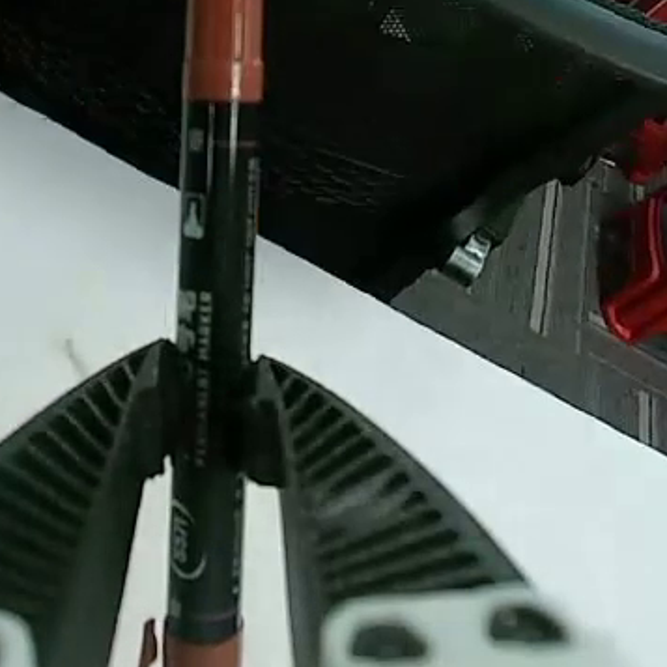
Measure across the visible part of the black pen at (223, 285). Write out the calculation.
Physical size ≈ 1.2 cm
Endpoints: (178, 283), (252, 287)
Apparent size = √((252 − 178)² + (287 − 283)²) = 74 px
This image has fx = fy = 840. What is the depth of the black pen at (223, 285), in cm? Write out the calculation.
Distance from the camera = focal length × physical size ÷ apparent size = 840 × 1.2 ÷ 74 = 13.6 cm
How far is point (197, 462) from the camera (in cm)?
13.9
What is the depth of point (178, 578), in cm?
14.4
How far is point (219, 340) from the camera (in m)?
0.138
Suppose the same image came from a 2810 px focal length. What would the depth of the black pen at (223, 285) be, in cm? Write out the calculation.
Distance from the camera = focal length × physical size ÷ apparent size = 2810 × 1.2 ÷ 74 = 45.6 cm
